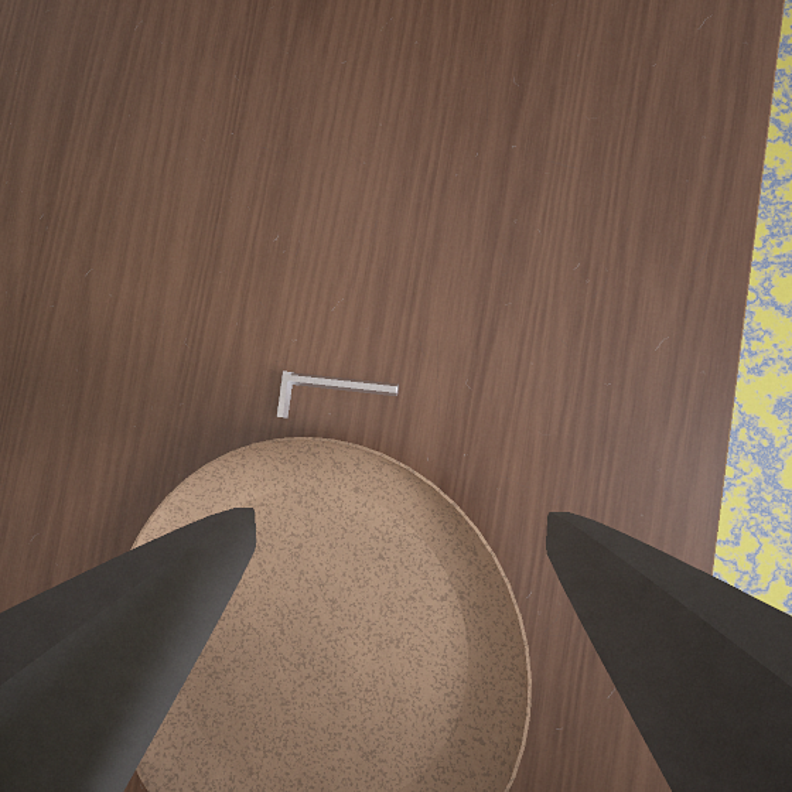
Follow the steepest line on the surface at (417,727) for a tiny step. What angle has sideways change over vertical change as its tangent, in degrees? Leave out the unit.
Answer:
90
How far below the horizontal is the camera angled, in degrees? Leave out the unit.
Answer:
80
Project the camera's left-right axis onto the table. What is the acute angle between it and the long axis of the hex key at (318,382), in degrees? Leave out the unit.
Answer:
7
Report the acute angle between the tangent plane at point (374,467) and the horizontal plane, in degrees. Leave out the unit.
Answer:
27
